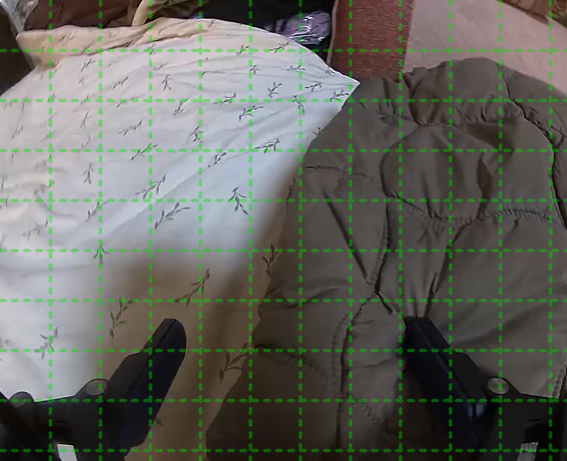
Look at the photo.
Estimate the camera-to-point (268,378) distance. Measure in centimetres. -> 9.8
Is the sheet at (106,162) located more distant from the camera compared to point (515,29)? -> No
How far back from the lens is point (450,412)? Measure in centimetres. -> 6.5
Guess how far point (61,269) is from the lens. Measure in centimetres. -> 16.8
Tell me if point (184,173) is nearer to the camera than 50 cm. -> Yes
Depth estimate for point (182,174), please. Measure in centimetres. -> 22.6
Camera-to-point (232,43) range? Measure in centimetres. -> 35.4
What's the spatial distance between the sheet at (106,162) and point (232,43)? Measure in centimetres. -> 24.0
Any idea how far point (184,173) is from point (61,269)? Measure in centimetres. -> 11.7
